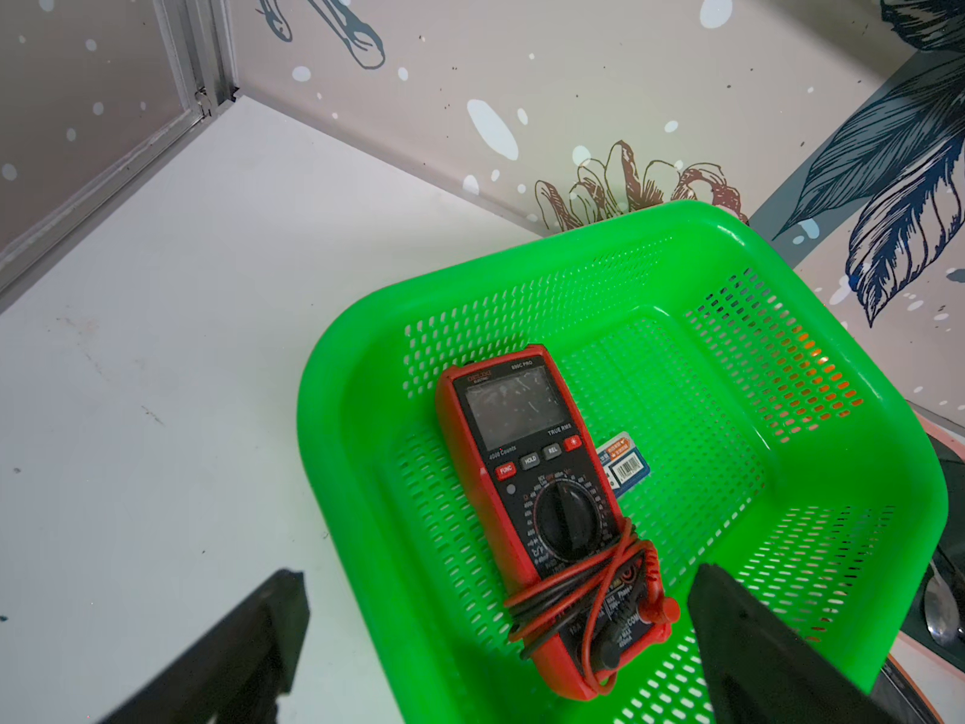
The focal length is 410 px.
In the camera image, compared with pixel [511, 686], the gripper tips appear higher.
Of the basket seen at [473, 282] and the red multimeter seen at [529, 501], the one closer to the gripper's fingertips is the red multimeter.
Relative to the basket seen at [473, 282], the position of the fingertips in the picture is lower.
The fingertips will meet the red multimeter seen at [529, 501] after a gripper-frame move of 1.6 cm to the right, 8.1 cm down and 10.3 cm forward.
